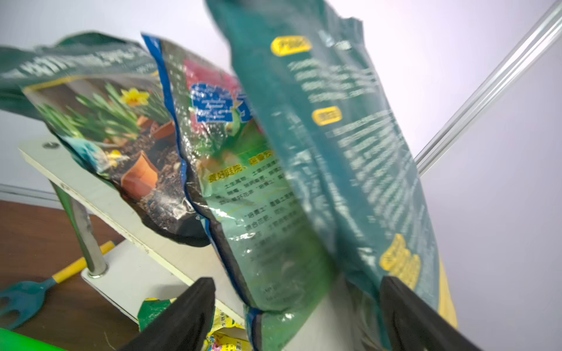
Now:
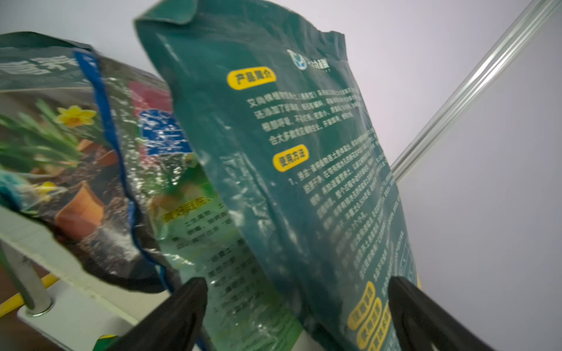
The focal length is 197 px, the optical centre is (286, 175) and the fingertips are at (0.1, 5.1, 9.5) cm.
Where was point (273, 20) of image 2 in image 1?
[304, 1]
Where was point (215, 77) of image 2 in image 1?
[263, 42]
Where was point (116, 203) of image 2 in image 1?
[167, 170]
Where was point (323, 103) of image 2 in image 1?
[349, 76]
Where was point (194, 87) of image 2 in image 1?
[246, 50]
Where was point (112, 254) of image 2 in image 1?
[164, 212]
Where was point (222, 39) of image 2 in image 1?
[265, 12]
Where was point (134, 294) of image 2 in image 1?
[182, 247]
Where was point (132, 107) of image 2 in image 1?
[185, 81]
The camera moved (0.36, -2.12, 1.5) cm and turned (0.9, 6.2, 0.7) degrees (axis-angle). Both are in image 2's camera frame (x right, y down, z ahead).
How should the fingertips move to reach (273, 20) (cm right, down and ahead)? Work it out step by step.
Same point in image 1: (304, 1)
Lens distortion: small, but non-square pixels can throw off triangulation
Depth ≈ 13.0 cm
Right of the camera ≈ -0.9 cm
Down from the camera ≈ -9.6 cm
From the fingertips = (right, down, depth) − fingertips = (-0.9, -9.6, 13.0) − (0.1, 5.1, 9.5) = (-1.0, -14.7, 3.5) cm
Would closing now pinch that exact spot? no
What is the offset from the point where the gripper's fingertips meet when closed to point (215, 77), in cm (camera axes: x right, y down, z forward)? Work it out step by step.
Same point in image 1: (263, 42)
Lens distortion: small, but non-square pixels can throw off triangulation
Depth ≈ 8.7 cm
Right of the camera ≈ -3.1 cm
Down from the camera ≈ -4.1 cm
From the fingertips = (right, down, depth) − fingertips = (-3.1, -4.1, 8.7) − (0.1, 5.1, 9.5) = (-3.2, -9.2, -0.8) cm
Would closing now pinch that exact spot? no
